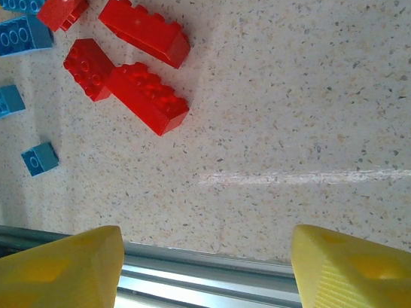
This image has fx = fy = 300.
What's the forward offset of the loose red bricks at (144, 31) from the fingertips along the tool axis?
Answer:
14.8 centimeters
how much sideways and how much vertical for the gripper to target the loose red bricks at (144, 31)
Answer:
4.2 centimeters left and 4.3 centimeters up
